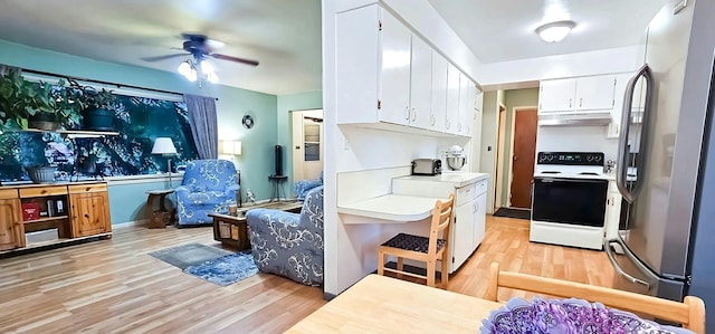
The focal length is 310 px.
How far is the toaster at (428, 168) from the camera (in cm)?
327.0
